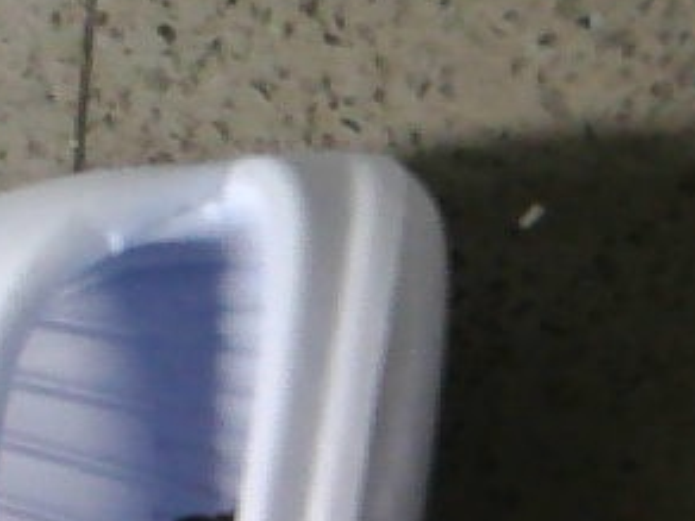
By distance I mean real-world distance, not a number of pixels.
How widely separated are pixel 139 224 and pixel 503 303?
56 mm

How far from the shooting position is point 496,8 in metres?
0.159

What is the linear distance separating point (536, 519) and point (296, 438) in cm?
6.5

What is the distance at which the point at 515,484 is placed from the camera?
145mm

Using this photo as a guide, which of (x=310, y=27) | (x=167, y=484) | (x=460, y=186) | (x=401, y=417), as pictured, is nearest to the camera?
(x=401, y=417)

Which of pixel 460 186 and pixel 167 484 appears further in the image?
pixel 460 186

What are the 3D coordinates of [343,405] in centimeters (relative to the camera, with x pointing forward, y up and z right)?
(8.7, -1.1, 0.0)

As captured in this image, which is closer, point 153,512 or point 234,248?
point 234,248

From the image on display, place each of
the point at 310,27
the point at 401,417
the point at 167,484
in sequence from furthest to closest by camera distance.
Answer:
1. the point at 310,27
2. the point at 167,484
3. the point at 401,417

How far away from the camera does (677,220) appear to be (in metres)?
0.139

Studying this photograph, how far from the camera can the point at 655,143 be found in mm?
143

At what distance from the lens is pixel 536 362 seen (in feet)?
0.481

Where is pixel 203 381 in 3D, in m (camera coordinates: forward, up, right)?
(0.131, -0.014, -0.016)

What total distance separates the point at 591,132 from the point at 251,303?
0.167 ft

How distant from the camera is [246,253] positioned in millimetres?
110

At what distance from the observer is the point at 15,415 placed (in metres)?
0.147

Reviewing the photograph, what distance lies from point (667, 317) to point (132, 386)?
63 millimetres

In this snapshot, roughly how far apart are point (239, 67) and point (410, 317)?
106 mm

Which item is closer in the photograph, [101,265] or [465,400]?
[101,265]

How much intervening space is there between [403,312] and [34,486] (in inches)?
2.98

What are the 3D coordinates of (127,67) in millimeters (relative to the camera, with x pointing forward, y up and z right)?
(203, 34, -38)

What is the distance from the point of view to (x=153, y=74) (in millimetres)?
198

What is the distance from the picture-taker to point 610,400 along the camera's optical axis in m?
0.140
